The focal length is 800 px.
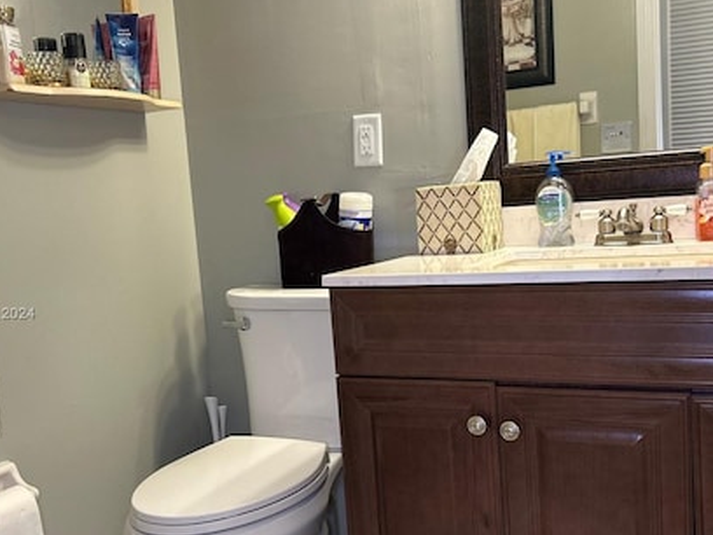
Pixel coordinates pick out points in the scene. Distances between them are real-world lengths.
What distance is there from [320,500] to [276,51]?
1.08 m

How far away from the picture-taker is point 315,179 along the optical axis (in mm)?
1959

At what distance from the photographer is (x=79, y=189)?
5.85 feet

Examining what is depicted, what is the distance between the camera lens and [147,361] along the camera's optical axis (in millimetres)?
1946

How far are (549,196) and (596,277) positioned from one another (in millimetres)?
461

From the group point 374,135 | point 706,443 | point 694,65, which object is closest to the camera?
point 706,443

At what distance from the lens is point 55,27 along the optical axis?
172cm

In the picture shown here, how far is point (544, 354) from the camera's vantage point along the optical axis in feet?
4.11

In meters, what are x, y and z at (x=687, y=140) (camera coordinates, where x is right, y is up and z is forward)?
(0.65, 0.25, 1.57)

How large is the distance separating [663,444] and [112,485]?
125 centimetres

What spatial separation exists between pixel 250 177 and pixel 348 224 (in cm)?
37

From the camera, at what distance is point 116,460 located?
6.07 feet

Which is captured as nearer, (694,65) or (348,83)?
(694,65)

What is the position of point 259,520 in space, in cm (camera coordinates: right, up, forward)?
(-18, -46, 142)

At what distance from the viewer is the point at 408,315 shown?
1343 millimetres

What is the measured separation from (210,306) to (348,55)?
74 cm

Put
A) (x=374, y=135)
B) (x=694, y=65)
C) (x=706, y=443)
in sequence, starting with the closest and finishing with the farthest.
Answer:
(x=706, y=443)
(x=694, y=65)
(x=374, y=135)

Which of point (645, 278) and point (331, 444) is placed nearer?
point (645, 278)

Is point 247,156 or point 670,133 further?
point 247,156

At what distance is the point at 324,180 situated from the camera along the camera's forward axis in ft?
6.39

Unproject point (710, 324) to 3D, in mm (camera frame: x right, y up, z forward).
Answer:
(511, -82, 1139)

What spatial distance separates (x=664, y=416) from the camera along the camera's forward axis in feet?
3.88

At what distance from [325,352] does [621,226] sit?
0.67 metres
